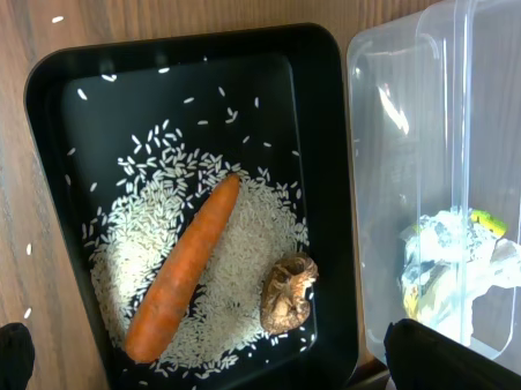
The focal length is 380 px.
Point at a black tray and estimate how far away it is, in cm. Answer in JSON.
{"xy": [45, 104], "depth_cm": 20.5}
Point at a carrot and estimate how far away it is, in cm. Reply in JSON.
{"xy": [183, 269], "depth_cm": 23.9}
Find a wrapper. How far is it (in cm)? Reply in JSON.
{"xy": [449, 264], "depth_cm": 32.6}
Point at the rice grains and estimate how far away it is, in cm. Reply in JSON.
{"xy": [242, 249], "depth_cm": 27.3}
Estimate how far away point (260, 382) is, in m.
0.31
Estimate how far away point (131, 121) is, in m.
0.23
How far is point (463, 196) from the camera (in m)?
0.34
